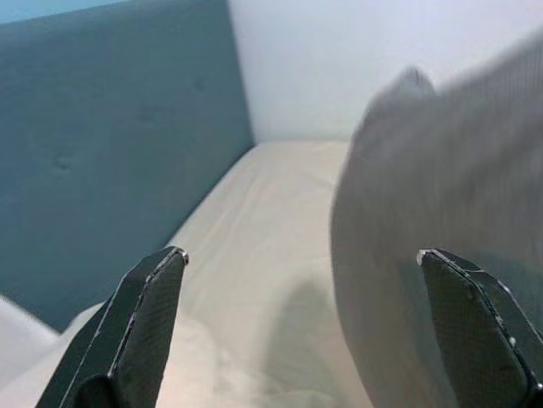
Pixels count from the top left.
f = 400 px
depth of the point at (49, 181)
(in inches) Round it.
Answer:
24 inches
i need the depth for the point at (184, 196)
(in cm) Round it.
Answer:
90 centimetres
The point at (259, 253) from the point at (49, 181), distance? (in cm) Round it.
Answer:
38 centimetres
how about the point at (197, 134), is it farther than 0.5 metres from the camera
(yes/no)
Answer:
Yes
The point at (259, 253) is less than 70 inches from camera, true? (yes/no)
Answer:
Yes
